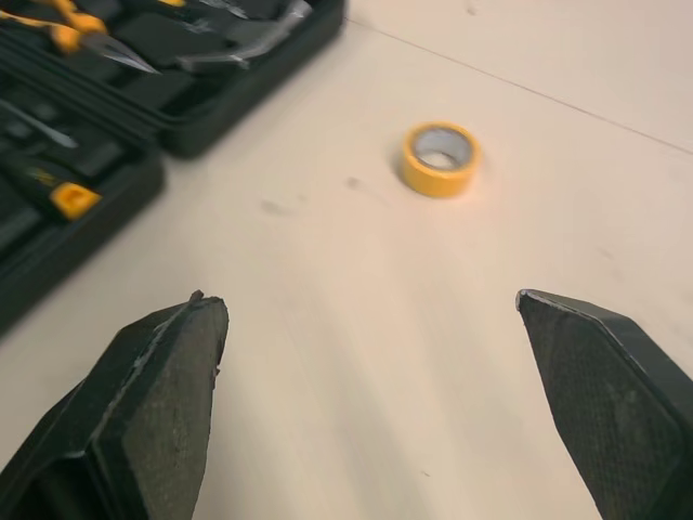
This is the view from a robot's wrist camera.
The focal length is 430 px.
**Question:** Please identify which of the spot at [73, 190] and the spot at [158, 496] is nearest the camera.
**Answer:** the spot at [158, 496]

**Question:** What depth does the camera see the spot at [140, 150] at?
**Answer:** 238 mm

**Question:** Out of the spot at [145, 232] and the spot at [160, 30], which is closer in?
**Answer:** the spot at [145, 232]

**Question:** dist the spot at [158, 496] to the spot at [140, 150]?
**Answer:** 222 mm

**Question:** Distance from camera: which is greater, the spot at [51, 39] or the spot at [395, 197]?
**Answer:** the spot at [51, 39]

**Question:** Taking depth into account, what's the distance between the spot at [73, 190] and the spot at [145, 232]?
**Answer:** 44 mm

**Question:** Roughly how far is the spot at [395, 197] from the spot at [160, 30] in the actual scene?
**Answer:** 210 mm

